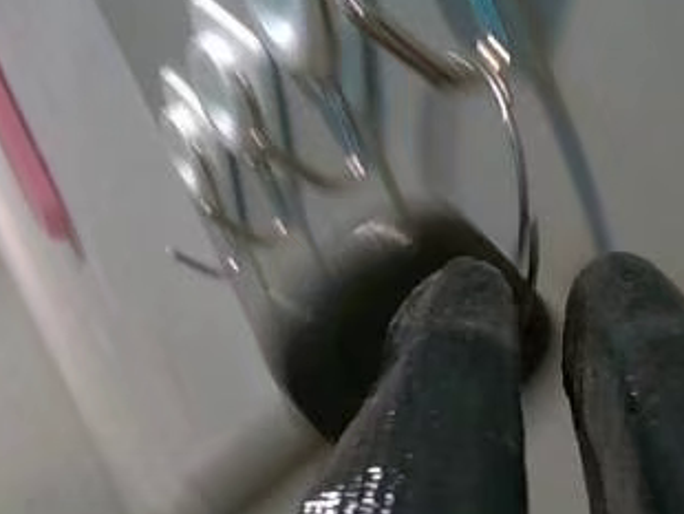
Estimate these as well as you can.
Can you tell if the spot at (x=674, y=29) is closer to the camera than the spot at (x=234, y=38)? yes
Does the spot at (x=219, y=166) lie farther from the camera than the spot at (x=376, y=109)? yes
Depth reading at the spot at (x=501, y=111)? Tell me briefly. About 4.9 inches.
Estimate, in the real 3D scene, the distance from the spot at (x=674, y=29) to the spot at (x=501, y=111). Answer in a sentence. It comes to 1.4 inches.
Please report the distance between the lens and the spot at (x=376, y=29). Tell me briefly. 5.9 inches.
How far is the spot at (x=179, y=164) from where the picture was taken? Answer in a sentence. That's 11.3 inches.
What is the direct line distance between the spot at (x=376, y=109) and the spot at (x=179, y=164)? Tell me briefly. 5.4 inches or so.
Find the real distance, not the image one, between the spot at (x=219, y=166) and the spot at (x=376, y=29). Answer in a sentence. That's roughly 4.9 inches.
